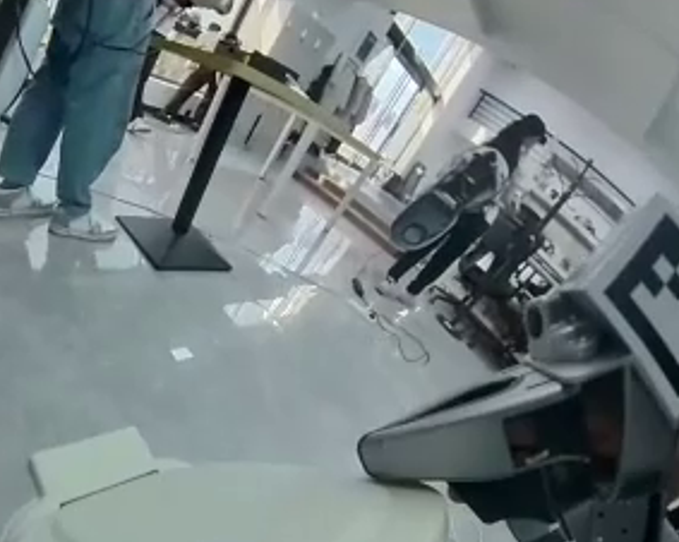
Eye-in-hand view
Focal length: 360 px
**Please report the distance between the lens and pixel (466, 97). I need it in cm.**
671 centimeters

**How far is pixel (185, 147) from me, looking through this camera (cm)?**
303 centimeters

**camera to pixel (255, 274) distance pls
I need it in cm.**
166 centimeters

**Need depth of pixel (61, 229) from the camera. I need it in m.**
1.02 meters

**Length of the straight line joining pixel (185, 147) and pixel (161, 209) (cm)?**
165 centimeters

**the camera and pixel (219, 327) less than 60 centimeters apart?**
No

